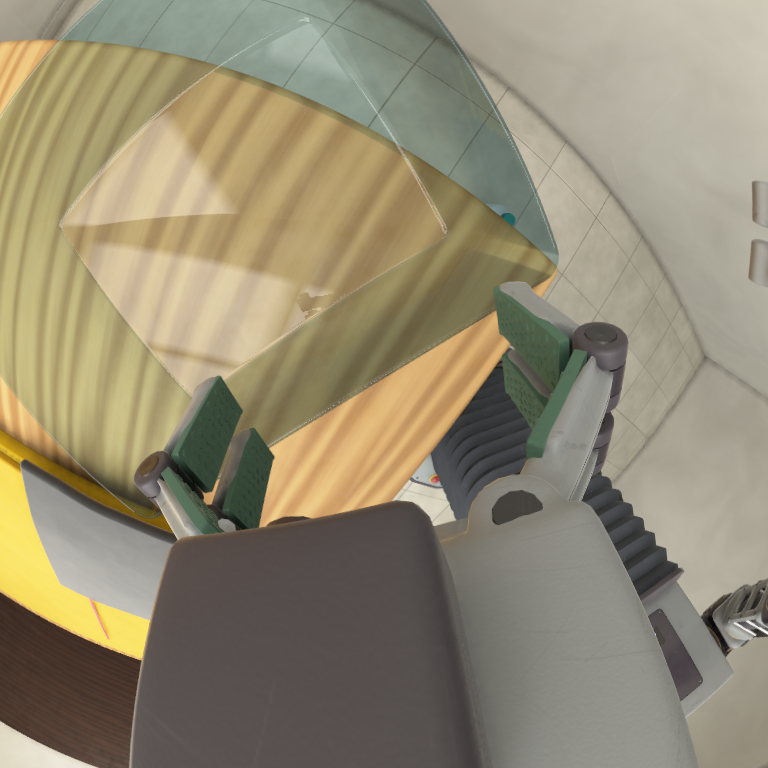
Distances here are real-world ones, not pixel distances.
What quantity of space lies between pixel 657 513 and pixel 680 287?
4.714ft

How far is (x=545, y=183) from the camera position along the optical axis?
96.7 cm

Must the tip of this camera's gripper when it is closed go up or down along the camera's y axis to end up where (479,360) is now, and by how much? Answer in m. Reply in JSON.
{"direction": "up", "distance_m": 0.029}

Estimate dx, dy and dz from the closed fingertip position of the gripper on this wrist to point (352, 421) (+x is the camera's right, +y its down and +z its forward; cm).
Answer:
(-3.3, 4.8, 28.0)

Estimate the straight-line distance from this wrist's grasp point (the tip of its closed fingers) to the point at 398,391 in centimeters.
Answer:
27.2

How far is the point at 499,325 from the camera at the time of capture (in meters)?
0.123

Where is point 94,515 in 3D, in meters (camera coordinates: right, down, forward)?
(-0.425, 0.193, 0.335)

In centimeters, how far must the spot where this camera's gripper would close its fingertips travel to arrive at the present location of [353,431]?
29.6

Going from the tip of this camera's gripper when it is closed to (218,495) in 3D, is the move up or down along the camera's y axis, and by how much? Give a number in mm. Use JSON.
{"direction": "down", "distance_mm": 43}

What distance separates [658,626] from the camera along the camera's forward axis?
33.7cm

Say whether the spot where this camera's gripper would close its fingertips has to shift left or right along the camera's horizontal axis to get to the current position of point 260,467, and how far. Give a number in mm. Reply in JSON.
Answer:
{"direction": "left", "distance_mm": 48}

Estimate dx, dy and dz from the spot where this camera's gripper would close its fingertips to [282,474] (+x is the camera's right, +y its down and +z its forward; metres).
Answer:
(-0.135, 0.126, 0.305)

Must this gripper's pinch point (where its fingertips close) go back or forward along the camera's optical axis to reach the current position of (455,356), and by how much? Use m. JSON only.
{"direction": "forward", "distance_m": 0.260}

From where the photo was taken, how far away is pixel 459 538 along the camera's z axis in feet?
0.151

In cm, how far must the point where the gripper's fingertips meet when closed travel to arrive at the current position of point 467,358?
28.8

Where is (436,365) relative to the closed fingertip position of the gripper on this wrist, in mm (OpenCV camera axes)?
(69, -22, 262)

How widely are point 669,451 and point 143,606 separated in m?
2.741

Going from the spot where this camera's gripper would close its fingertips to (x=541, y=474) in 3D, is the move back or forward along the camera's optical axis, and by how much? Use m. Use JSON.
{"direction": "back", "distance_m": 0.079}

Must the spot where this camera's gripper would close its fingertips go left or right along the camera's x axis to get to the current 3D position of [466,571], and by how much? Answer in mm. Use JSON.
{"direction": "right", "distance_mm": 18}

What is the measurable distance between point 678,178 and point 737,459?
1.764 m
